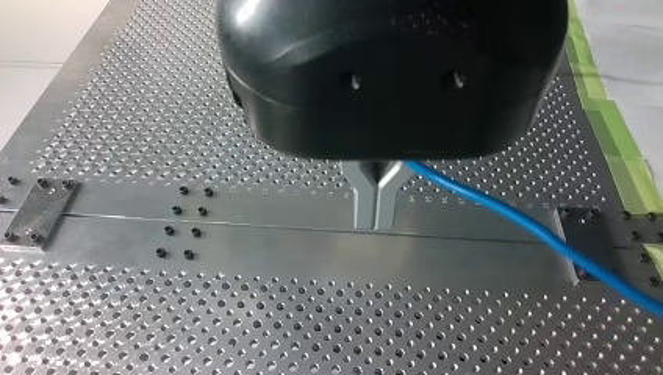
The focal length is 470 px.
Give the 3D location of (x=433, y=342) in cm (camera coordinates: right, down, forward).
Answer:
(9.4, 13.6, 46.1)

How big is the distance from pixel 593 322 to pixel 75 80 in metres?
0.754

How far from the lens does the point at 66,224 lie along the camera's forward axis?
0.544 meters

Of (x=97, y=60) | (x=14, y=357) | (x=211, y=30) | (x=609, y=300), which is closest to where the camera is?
(x=14, y=357)

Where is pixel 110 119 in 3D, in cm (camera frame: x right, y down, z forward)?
(-31.4, -11.5, 66.0)

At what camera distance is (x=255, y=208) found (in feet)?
1.847

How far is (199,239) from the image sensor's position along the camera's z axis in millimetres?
533

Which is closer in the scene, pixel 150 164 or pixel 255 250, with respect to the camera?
pixel 255 250

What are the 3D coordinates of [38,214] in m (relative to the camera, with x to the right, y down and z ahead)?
(-0.342, 0.014, 0.547)

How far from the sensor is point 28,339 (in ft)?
1.500

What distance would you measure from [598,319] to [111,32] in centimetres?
82.1

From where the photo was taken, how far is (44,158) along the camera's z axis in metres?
0.611

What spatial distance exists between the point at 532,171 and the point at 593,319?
0.204 meters

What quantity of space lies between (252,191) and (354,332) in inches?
8.57

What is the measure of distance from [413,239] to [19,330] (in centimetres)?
41.1

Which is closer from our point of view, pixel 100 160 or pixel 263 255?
pixel 263 255

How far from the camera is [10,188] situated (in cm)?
57.6

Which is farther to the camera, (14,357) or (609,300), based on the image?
(609,300)

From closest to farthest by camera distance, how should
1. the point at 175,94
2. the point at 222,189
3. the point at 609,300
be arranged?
the point at 609,300
the point at 222,189
the point at 175,94

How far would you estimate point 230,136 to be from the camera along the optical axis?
0.641 metres

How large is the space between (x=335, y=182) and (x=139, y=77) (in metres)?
0.362

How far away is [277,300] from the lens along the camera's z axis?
48.6cm

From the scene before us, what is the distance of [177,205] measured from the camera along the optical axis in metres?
0.565
